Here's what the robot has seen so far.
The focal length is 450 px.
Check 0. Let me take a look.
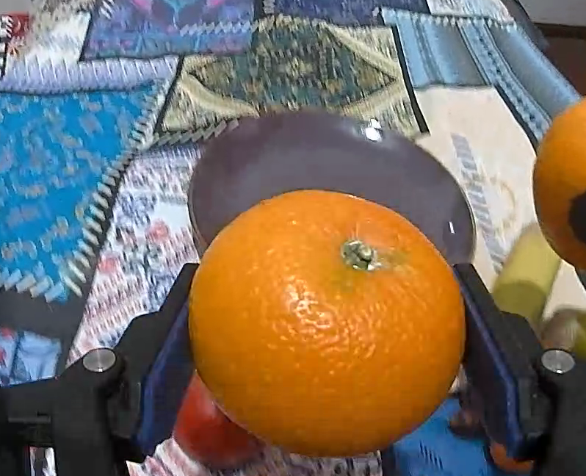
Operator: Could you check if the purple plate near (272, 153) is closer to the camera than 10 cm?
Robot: no
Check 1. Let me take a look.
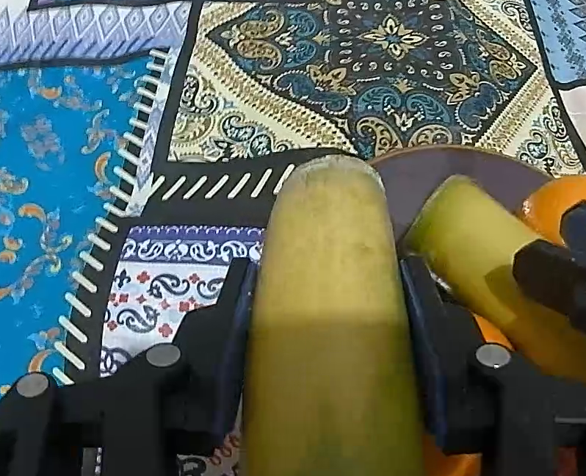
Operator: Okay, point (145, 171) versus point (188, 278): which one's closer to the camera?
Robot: point (188, 278)
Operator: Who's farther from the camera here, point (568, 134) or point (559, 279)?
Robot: point (568, 134)
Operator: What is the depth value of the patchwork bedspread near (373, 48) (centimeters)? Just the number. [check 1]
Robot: 23.0
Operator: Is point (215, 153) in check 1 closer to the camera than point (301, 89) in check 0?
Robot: yes
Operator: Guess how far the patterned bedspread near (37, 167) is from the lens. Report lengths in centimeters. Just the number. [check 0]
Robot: 32.5
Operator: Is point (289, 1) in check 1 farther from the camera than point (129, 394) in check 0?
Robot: yes
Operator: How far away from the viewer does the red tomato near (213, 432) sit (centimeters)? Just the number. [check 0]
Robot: 17.8
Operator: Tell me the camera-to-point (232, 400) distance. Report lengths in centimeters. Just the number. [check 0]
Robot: 8.6
